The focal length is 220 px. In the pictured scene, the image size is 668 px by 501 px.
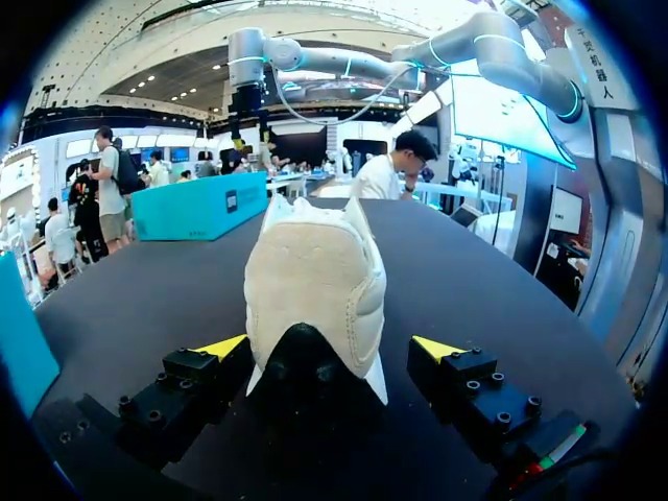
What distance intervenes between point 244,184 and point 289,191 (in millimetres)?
2109

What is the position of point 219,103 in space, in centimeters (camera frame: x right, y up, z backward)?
(-400.3, 543.1, -575.0)

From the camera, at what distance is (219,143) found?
6317 millimetres

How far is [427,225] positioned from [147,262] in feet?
2.234

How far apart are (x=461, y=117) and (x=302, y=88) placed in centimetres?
629.0

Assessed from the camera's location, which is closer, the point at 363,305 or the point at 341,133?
the point at 363,305

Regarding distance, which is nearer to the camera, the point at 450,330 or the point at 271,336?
the point at 271,336

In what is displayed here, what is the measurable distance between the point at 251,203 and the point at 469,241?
608mm

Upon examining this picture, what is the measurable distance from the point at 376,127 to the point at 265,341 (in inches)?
308.02

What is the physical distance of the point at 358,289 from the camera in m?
0.091

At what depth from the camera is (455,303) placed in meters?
0.232

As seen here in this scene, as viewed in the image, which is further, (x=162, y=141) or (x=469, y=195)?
(x=162, y=141)

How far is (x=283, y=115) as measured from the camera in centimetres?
632.4

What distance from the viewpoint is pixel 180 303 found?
0.729ft

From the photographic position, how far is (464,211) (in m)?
1.179

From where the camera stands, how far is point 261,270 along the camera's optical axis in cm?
8.9

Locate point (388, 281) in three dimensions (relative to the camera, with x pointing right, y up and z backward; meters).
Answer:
(0.076, -0.034, -0.286)

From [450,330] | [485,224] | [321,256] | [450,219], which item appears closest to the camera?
[321,256]

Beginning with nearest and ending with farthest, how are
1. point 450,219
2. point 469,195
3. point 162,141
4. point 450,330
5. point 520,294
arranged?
point 450,330 < point 520,294 < point 450,219 < point 469,195 < point 162,141

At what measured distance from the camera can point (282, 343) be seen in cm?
8.4

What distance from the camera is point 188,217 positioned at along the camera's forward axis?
41.8cm

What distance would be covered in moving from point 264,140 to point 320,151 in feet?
20.829

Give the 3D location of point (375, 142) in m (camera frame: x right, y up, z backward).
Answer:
(1.417, 3.696, -6.439)
